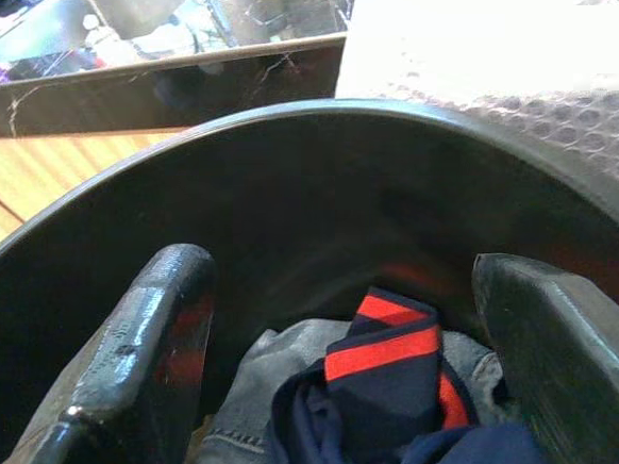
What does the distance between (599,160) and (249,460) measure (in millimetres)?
210

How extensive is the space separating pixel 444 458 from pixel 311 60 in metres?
0.33

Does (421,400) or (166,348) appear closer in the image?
(166,348)

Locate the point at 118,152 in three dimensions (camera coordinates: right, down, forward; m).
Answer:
(-0.314, -0.131, 0.704)

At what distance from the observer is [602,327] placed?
0.06 meters

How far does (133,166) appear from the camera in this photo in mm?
205

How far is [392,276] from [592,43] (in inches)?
5.39

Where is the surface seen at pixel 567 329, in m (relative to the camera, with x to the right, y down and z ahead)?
(0.040, 0.015, 0.068)

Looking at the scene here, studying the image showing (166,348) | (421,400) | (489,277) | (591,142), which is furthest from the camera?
(421,400)

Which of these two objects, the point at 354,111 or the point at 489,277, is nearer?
the point at 489,277

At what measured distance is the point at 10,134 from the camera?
0.78m

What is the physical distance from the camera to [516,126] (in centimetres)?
15.7

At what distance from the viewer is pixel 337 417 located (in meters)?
0.20

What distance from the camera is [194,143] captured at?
20.5 cm

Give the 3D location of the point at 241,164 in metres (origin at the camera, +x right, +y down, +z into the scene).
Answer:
(-0.033, -0.033, 0.213)

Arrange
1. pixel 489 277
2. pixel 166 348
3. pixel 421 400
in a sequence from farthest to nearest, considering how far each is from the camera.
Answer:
pixel 421 400
pixel 489 277
pixel 166 348

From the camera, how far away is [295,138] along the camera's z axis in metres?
0.20

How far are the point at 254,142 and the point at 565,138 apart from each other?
0.13m

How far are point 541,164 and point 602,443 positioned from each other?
9.0cm

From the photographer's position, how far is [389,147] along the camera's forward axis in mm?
172

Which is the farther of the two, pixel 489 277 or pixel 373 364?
pixel 373 364

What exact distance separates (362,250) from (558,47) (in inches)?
5.13

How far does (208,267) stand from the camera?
96mm
